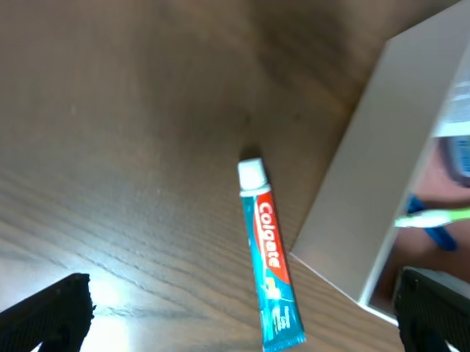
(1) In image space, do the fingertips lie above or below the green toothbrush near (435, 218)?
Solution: Below
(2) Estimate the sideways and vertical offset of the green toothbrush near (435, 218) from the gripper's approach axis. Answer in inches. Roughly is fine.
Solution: Right 6 in, down 3 in
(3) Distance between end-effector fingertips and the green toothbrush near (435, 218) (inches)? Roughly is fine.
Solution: About 9 in
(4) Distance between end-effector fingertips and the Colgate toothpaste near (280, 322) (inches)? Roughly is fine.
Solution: About 6 in
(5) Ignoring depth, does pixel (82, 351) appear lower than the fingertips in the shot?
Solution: Yes
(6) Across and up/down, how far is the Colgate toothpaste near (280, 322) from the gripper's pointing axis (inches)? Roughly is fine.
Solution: Right 1 in, down 5 in
